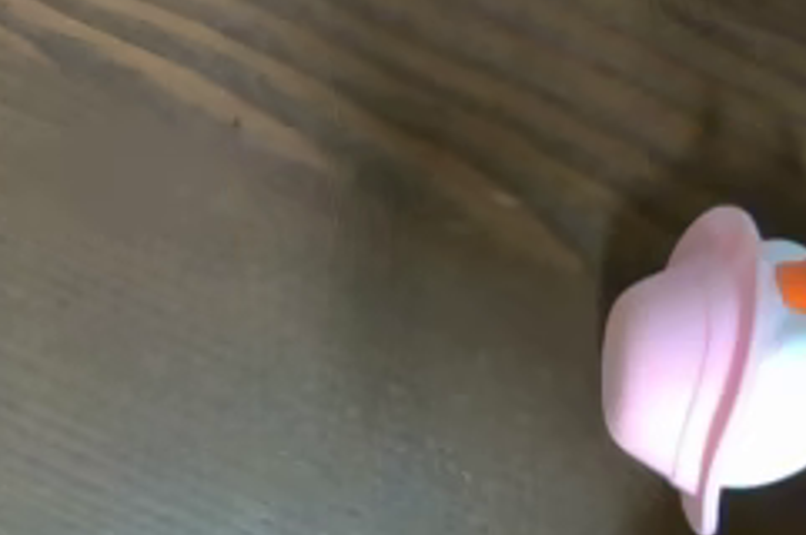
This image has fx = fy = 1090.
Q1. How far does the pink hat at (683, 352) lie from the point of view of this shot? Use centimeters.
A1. 21.7 cm

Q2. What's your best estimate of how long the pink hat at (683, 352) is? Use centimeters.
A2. 5.5 cm

